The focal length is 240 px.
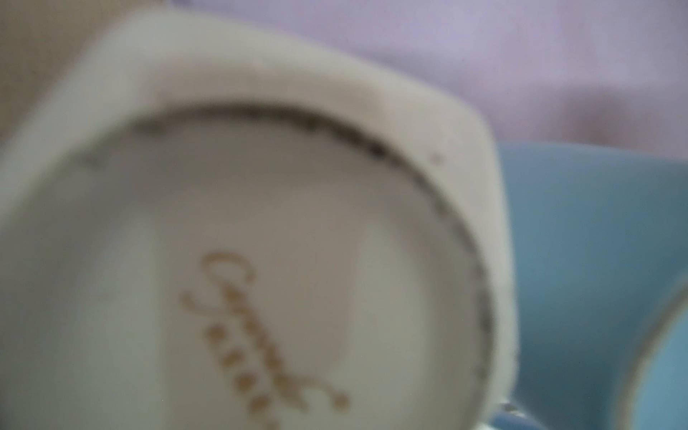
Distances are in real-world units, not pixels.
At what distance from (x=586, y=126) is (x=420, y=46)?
0.106 metres

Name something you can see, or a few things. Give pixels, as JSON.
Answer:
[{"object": "blue mug", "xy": [595, 260]}]

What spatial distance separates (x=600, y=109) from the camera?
135 mm

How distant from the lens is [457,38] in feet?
0.399

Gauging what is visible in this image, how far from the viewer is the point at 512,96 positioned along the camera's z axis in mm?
129

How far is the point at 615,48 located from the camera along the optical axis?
0.423 feet

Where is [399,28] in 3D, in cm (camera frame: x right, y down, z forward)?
(3.4, -8.2, 11.8)

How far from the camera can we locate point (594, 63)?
130 millimetres

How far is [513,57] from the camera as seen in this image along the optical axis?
12.6 cm

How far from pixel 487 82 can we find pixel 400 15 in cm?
5.6

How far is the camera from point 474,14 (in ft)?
0.394

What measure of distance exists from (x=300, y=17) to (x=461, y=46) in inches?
3.21

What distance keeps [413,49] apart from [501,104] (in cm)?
5.6

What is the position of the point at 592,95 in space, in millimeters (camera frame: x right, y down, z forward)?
(145, -58, 133)

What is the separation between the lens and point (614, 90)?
133mm
